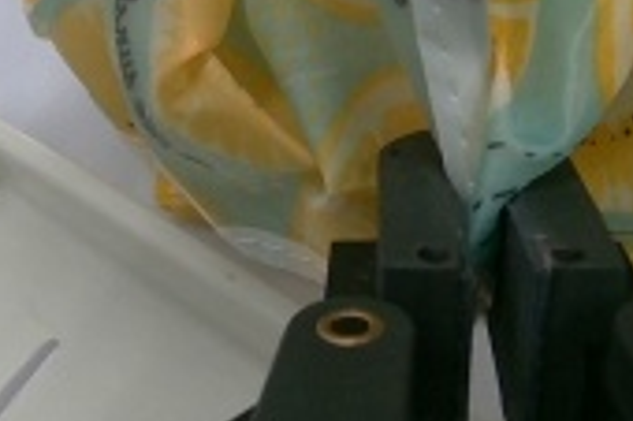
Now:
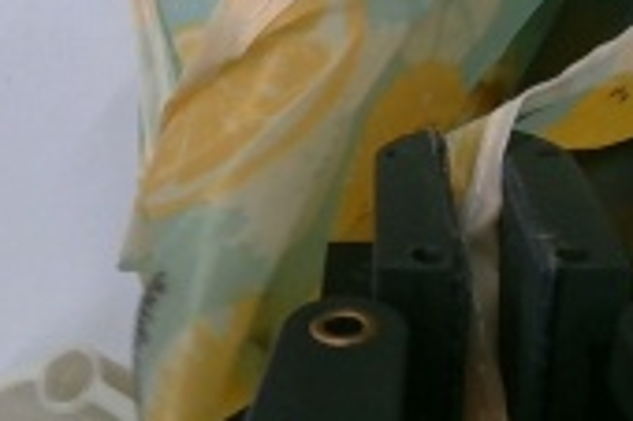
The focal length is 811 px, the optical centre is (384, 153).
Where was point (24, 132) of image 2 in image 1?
out of view
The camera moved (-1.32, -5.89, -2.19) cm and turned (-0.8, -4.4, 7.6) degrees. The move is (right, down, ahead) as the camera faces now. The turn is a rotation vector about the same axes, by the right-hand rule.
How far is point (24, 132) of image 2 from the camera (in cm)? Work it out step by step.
In image 1: out of view, so can't triangulate
Depth by eye ≈ 28.8 cm
